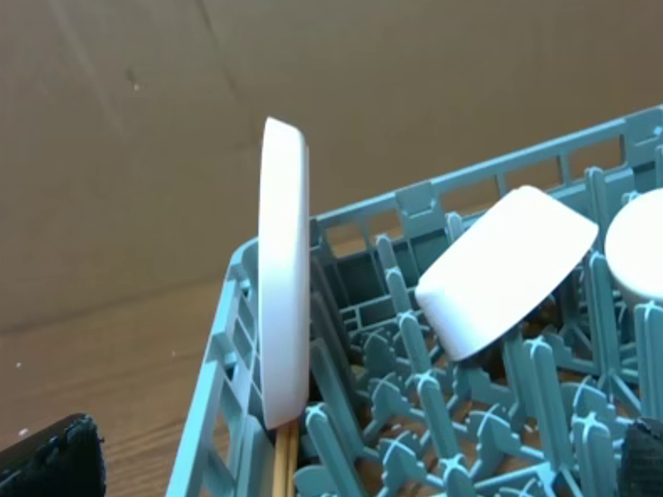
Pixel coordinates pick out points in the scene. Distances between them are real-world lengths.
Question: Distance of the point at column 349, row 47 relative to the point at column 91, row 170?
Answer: 32.1 centimetres.

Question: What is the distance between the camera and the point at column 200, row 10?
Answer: 53.8 centimetres.

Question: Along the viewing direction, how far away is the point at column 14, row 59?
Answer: 57.7 centimetres.

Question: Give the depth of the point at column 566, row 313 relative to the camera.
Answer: 32.6 centimetres.

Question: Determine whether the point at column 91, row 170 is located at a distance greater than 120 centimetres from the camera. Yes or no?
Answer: No.

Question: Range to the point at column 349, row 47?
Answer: 54.3 centimetres.

